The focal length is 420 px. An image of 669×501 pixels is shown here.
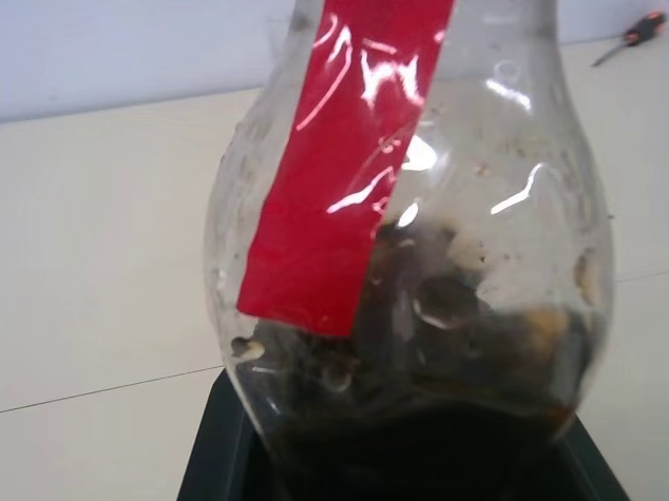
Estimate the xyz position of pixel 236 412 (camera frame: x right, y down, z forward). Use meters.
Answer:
(-0.015, 0.026, 0.065)

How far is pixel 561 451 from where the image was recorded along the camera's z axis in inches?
2.59

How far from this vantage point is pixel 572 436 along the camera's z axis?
0.067m

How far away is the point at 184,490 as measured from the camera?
0.059m

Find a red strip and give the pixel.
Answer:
(345,167)

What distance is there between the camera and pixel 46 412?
212 millimetres

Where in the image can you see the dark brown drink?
(440, 421)

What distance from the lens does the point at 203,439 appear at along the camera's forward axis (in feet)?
0.218

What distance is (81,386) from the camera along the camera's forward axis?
22.3 cm

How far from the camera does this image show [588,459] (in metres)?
0.064

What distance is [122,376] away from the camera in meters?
0.225
